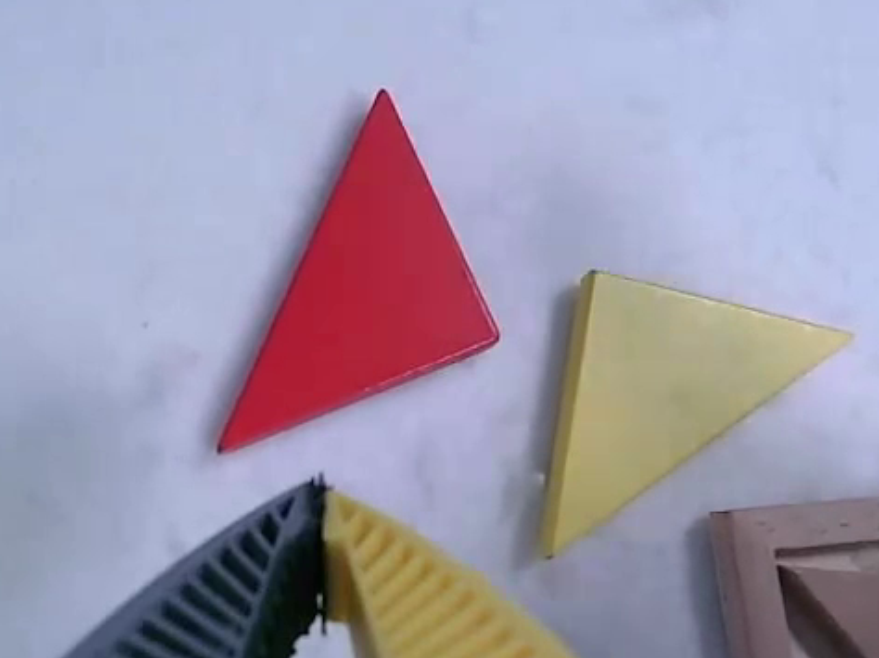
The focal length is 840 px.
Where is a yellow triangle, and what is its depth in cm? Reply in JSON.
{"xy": [649, 390], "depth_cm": 18.7}
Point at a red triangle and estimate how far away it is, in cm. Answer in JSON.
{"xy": [364, 288], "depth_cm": 18.4}
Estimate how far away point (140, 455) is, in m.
0.177
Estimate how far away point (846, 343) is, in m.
0.199
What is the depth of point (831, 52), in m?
0.225
